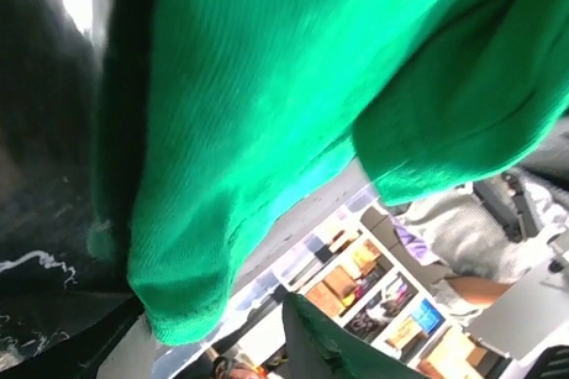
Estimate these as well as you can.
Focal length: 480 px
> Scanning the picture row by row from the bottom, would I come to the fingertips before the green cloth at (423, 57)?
Yes.
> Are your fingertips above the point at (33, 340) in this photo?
Yes.
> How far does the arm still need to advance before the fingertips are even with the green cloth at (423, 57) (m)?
0.039 meters more.
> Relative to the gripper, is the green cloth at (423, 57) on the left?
No.
